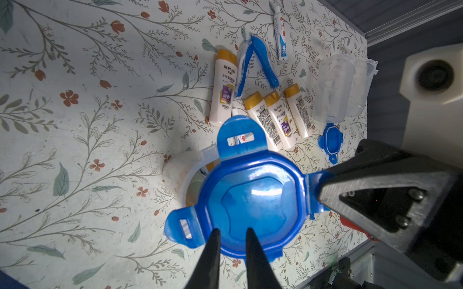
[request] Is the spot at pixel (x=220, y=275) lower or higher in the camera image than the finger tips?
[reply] Lower.
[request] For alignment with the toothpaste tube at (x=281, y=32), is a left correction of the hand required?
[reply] No.
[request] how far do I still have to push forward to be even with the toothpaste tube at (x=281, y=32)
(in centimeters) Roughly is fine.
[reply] 35 centimeters.
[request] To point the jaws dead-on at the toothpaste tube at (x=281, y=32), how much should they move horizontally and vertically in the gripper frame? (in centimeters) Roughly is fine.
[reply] Right 11 centimeters, up 13 centimeters.
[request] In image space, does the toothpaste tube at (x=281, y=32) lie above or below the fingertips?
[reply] Above.
